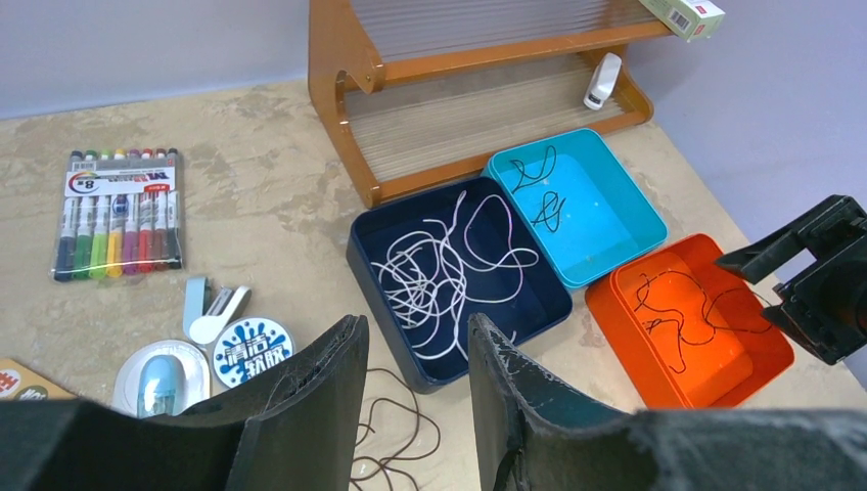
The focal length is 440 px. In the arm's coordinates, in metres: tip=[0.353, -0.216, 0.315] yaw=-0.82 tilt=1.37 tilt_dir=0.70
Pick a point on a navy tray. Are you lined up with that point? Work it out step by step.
Navy tray: at (537, 309)
Where the gripper would land if lowered vertically: (345, 438)
Gap right in the picture ≈ 0.202 m
Gap up in the picture ≈ 0.144 m
Picture right, in the arm's axes = (cos(yaw), sin(yaw)) = (cos(-0.82), sin(-0.82)) = (0.682, -0.731)
Picture up, in the arm's axes = (-sin(yaw), cos(yaw)) = (0.731, 0.682)
Move = gap right · picture right + gap up · picture up = 0.202 · (0.682, -0.731) + 0.144 · (0.731, 0.682) = (0.243, -0.049) m
Goal = tip + move = (0.353, -0.216) + (0.243, -0.049) = (0.596, -0.265) m
Distance to move = √(0.243² + (-0.049)²) = 0.248 m
Lined up (within 0.02 m)? 0.248 ≥ 0.02, so no
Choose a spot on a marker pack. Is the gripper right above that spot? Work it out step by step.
Marker pack: at (119, 229)
Where the gripper would land if lowered vertically: (345, 438)
Gap right in the picture ≈ -0.234 m
Gap up in the picture ≈ 0.172 m
Picture right, in the arm's axes = (cos(yaw), sin(yaw)) = (cos(-0.82), sin(-0.82)) = (0.682, -0.731)
Picture up, in the arm's axes = (-sin(yaw), cos(yaw)) = (0.731, 0.682)
Move = gap right · picture right + gap up · picture up = -0.234 · (0.682, -0.731) + 0.172 · (0.731, 0.682) = (-0.034, 0.288) m
Goal = tip + move = (0.353, -0.216) + (-0.034, 0.288) = (0.319, 0.072) m
Distance to move = √((-0.034)² + 0.288²) = 0.290 m
Lined up (within 0.02 m)? 0.290 ≥ 0.02, so no
